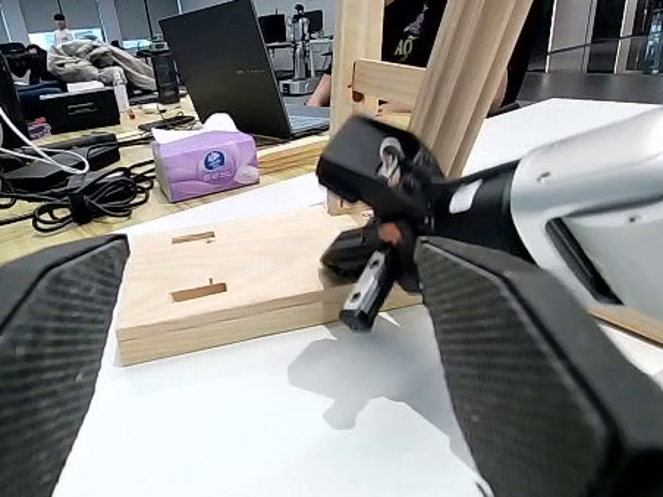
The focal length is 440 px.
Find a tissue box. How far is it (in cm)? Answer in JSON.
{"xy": [203, 164], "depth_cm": 55.6}
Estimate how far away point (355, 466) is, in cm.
19.7
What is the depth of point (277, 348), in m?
0.28
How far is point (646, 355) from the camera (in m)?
0.24
